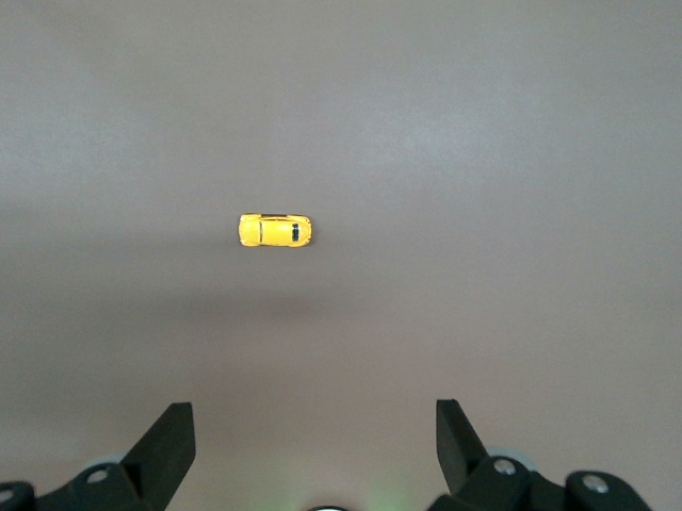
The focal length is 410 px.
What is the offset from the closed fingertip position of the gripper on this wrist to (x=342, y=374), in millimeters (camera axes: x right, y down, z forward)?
(9, 128, 497)

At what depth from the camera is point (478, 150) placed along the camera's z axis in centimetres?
58.6

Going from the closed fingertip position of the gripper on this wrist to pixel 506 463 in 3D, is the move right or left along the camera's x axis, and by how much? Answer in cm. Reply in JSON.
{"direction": "right", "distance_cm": 5.2}

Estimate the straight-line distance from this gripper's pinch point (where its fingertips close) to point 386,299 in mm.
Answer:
477

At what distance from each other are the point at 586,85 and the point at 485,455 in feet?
2.003

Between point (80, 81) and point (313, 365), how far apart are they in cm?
54.4

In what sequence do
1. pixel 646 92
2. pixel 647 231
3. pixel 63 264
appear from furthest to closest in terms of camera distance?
pixel 63 264 → pixel 647 231 → pixel 646 92

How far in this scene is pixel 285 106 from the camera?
58.3 centimetres

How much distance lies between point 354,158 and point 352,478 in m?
0.532

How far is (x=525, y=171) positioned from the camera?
58.9 cm

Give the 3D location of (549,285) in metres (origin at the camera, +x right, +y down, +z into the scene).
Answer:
(0.311, 0.043, 0.620)

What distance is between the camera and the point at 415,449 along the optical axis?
684mm

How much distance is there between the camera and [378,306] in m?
0.636

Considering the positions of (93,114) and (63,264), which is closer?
(93,114)

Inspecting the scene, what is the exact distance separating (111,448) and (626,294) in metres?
0.876

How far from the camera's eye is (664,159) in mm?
577

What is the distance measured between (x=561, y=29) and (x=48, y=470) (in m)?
1.071

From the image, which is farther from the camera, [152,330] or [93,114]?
[152,330]

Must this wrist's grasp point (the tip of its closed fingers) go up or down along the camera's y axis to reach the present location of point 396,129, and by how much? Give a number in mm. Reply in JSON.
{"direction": "up", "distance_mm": 241}

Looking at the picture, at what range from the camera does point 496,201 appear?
599mm

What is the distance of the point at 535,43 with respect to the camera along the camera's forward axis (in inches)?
21.84

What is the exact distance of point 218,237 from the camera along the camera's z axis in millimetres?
624

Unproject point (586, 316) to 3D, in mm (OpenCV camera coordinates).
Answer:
(373, 91, 627)

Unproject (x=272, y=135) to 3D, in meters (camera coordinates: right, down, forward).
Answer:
(-0.102, -0.175, 0.592)

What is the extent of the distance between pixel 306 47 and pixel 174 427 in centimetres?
55.5

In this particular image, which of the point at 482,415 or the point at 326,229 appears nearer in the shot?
the point at 326,229

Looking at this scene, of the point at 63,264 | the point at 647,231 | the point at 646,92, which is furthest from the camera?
the point at 63,264
